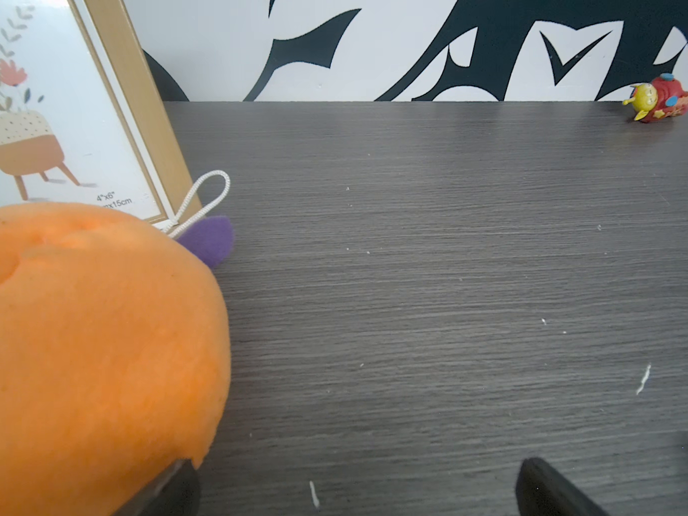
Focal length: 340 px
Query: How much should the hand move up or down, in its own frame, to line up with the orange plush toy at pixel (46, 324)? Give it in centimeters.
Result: Go 3.9 cm up.
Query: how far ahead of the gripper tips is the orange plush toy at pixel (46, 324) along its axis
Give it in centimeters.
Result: 1.5 cm ahead.
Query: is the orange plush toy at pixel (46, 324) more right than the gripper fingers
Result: no
